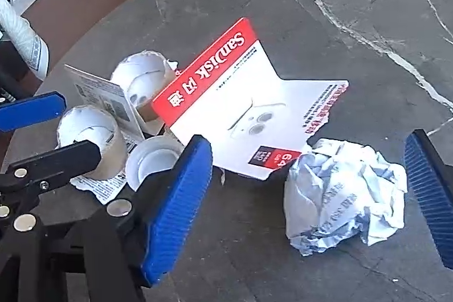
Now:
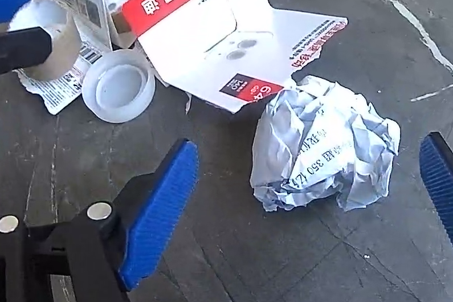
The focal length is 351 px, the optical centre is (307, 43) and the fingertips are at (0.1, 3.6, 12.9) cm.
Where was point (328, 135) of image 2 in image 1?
[344, 187]
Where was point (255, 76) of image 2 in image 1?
[276, 146]
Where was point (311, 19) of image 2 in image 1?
[316, 86]
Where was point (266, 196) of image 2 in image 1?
[302, 244]
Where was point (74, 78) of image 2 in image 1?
[122, 173]
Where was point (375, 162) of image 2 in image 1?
[388, 201]
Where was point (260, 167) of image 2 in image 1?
[292, 221]
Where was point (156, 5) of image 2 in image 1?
[181, 97]
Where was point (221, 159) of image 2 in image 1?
[259, 219]
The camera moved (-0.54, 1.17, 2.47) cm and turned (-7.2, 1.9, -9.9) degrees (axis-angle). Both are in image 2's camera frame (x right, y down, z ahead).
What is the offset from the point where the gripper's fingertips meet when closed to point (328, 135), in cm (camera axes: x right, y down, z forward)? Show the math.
Same point in image 1: (344, 187)
Lens distortion: noticeable, but triangulation still works here
Without the rotation = (344, 187) rotated by (7.2, -1.9, 9.9) degrees = (311, 141)
Disparity in x = 311 - 328 = -17 px
Pixels from centre = 311 - 307 = 4 px
Depth = (focal length * move right - pixels from centre * move ahead) / disparity = (351 * (-0.54) - 4 * 2.47) / (-17) = (-189.54 - 9.88) / (-17) = -199.42 / (-17) = 11.7 cm
Right of the camera = (x - centre x) * depth / focal length = (328 - 307) * 11.7 / 351 = 0.7 cm
Down from the camera = (y - centre y) * depth / focal length = (135 - 43) * 11.7 / 351 = 3.1 cm
From the fingertips = (right, down, depth) - fingertips = (0.7, 3.1, 11.7) - (0.1, 3.6, 12.9) = (0.6, -0.5, -1.2) cm
Between the fingers? yes
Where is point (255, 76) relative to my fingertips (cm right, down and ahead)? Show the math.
Same point in image 1: (276, 146)
Lens distortion: too large to triangulate
Depth ~ 14.2 cm
Right of the camera = (x - centre x) * depth / focal length = (255 - 307) * 14.2 / 351 = -2.1 cm
Down from the camera = (y - centre y) * depth / focal length = (76 - 43) * 14.2 / 351 = 1.3 cm
From the fingertips = (right, down, depth) - fingertips = (-2.1, 1.3, 14.2) - (0.1, 3.6, 12.9) = (-2.2, -2.3, 1.3) cm
Between the fingers? no
